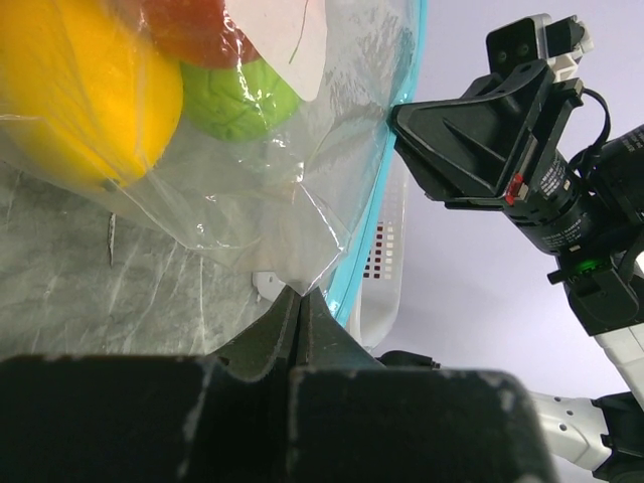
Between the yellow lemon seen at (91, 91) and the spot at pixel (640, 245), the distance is 352 mm.
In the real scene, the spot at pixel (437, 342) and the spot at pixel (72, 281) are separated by 719 mm, point to point.
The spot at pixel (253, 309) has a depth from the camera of 358 mm.
